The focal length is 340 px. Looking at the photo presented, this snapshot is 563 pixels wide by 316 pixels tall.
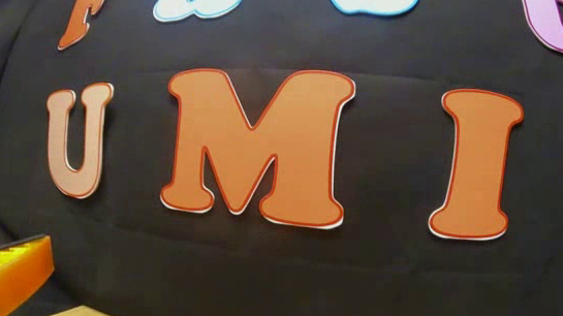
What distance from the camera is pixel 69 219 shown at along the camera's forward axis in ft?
2.322

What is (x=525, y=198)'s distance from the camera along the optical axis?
478mm

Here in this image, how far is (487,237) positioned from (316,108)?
0.402 metres

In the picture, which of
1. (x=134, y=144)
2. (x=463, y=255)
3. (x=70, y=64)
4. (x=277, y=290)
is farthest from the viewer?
(x=70, y=64)

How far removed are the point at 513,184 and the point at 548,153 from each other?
4.07 inches

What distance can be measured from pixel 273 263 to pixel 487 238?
40.0cm

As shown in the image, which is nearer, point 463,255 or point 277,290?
point 463,255

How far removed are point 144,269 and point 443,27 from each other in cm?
83.9

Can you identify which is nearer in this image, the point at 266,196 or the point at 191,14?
the point at 266,196

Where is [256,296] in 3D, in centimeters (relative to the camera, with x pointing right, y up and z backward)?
(-5.1, -30.8, -59.8)

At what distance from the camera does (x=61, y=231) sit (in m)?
0.716

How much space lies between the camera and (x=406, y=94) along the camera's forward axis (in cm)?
53.9

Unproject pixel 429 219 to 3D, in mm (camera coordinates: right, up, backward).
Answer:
(254, -116, -521)

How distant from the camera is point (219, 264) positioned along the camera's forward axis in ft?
2.013

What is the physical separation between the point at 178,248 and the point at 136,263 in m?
0.132

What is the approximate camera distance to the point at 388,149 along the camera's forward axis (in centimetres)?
54.1

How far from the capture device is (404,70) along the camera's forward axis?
54.2 centimetres

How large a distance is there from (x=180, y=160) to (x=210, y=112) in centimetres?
12.2

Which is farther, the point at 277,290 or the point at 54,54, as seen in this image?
the point at 54,54

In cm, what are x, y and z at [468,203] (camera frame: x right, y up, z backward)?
(32.4, -8.3, -50.5)

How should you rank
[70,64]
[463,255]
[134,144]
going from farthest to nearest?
[70,64] → [134,144] → [463,255]

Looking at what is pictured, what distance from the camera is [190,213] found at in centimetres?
62.5

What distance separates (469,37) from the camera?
0.514m
